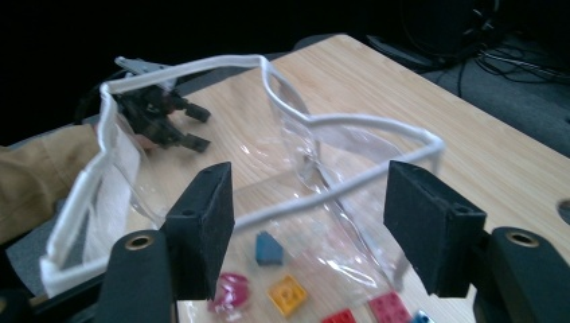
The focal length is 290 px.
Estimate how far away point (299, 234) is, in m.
0.366
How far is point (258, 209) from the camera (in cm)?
39.4
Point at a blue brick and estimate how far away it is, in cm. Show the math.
Location: (269, 248)
Endpoints: (270, 234), (270, 265)
Apparent span = 265 - 234 = 31 px
Real span ≈ 3.7 cm
Depth = focal length * real span / apparent span = 290 * 3.7 / 31 = 34.6 cm
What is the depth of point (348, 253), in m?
0.346
